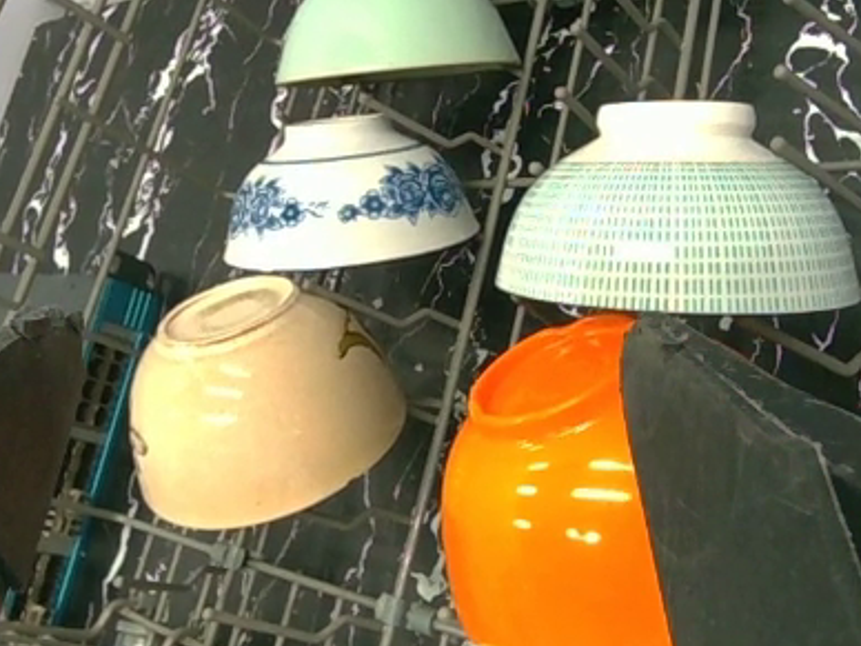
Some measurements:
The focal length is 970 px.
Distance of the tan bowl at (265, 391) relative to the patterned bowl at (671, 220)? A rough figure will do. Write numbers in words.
One hundred sixty-five millimetres.
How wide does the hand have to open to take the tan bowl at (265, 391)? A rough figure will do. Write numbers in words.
One hundred one millimetres.
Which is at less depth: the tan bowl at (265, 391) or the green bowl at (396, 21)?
The tan bowl.
